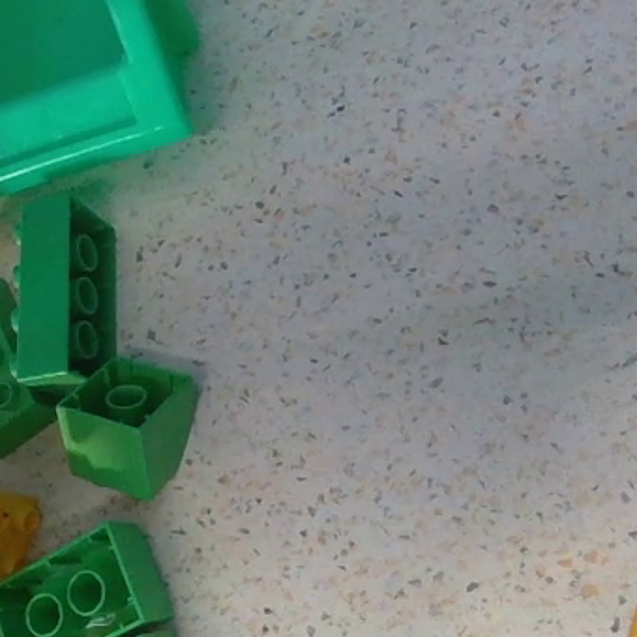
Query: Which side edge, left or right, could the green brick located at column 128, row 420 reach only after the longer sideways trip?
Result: Right.
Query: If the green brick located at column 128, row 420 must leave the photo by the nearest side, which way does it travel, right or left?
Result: Left.
